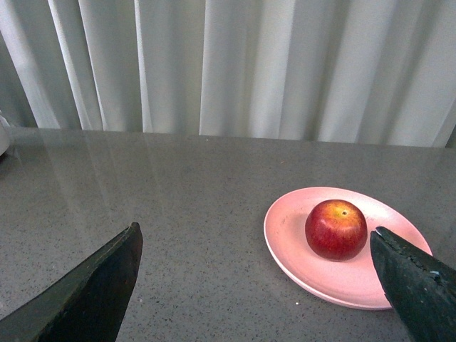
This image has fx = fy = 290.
In image coordinates, the gripper lies on the following side of the apple: left.
To sit at the horizontal centre of the frame, the plate near column 339, row 288 should move left.
Sliding the apple over to the plate near column 339, row 288 would move it in the image in this vertical direction: down.
